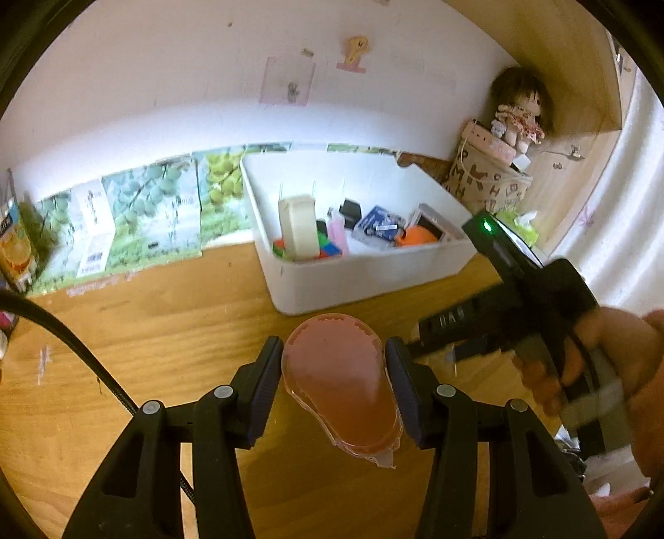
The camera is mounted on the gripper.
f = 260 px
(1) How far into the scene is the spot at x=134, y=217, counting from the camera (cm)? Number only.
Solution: 30.7
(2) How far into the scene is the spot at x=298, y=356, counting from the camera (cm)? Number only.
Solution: 10.8
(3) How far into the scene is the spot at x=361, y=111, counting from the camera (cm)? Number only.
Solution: 35.2
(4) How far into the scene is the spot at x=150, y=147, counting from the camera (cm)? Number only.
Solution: 24.9
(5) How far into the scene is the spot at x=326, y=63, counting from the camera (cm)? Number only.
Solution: 26.9
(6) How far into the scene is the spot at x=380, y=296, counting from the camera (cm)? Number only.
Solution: 31.9
